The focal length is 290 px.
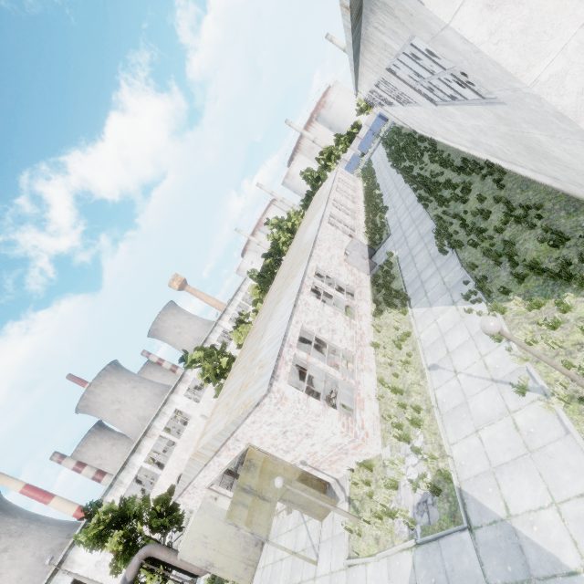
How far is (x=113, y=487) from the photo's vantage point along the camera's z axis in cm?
3253

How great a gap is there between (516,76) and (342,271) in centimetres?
1661

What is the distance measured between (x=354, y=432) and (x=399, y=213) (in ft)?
60.1

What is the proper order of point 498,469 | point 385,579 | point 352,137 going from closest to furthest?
point 498,469 < point 385,579 < point 352,137

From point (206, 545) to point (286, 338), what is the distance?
11096 millimetres

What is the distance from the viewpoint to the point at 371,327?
16984 millimetres

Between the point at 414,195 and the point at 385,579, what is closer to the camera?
the point at 385,579

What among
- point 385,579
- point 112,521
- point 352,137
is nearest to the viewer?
point 385,579

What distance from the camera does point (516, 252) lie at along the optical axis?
9969 mm

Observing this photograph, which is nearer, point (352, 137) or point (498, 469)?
point (498, 469)

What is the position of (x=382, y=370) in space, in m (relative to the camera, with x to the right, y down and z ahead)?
(4.18, 3.63, 13.43)

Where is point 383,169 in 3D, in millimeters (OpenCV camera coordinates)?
(12160, -16274, 38719)

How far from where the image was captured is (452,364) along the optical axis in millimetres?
10000

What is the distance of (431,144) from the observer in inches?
973

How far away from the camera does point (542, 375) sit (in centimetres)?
716

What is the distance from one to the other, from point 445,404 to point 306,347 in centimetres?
1835

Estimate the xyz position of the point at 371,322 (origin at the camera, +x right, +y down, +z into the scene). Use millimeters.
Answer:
(4550, 1742, 16641)

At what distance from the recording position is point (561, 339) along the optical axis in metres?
7.07

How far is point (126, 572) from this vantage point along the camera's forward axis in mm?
15586

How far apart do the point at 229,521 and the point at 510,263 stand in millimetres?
13114

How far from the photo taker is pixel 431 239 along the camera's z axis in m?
16.2

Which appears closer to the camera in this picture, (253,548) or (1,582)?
(253,548)

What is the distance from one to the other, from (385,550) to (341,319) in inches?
378
